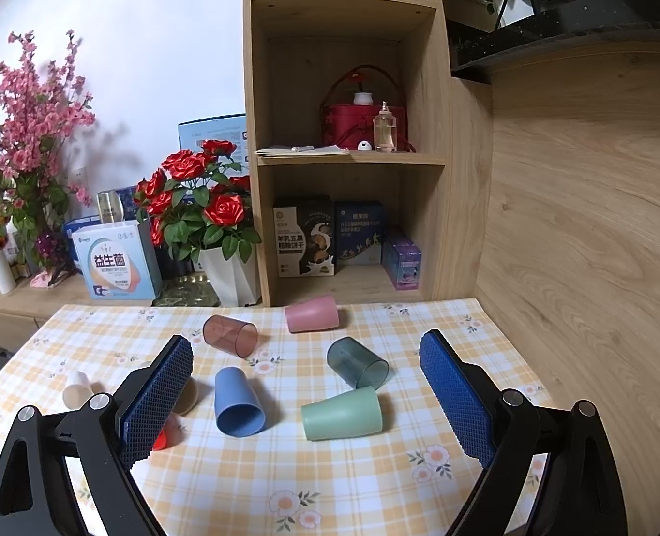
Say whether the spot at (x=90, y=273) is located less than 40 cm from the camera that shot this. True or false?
False
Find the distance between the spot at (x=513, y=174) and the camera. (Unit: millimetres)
534 mm
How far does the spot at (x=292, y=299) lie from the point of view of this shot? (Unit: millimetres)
804 mm
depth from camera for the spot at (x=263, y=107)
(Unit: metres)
0.637 m
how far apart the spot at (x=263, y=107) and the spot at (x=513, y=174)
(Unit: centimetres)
59.6 cm
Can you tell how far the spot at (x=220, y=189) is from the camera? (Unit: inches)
23.4 in
